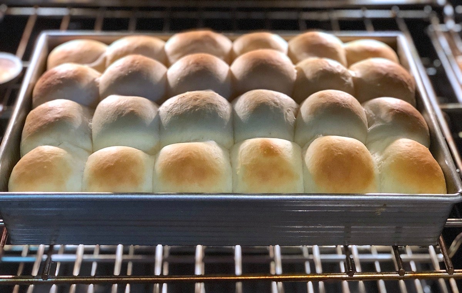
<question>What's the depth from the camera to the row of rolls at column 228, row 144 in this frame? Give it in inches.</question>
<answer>approx. 17.0 inches</answer>
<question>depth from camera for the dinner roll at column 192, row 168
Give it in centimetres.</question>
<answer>approx. 39.8 centimetres</answer>
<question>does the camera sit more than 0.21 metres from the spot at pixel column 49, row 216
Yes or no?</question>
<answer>yes</answer>
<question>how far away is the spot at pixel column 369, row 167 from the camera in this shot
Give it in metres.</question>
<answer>approx. 0.407 metres</answer>
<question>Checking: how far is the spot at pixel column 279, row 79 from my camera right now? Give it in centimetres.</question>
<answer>approx. 46.2 centimetres</answer>
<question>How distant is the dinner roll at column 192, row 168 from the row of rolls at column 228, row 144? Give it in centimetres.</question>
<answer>approx. 4.6 centimetres</answer>
